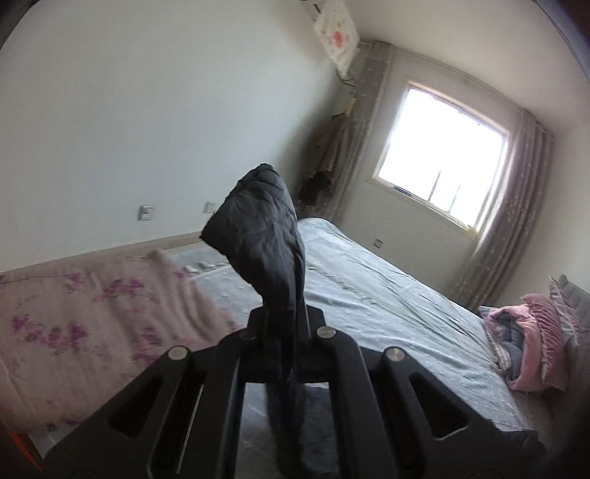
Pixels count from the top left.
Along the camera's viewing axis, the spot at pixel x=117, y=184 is 32.6 inches out.
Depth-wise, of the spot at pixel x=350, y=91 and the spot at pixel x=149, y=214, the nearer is the spot at pixel x=149, y=214.
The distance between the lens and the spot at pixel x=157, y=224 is 45.5 inches.
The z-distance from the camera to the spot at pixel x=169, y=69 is 28.8 inches.
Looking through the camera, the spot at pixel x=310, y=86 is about 65.9 inches away.
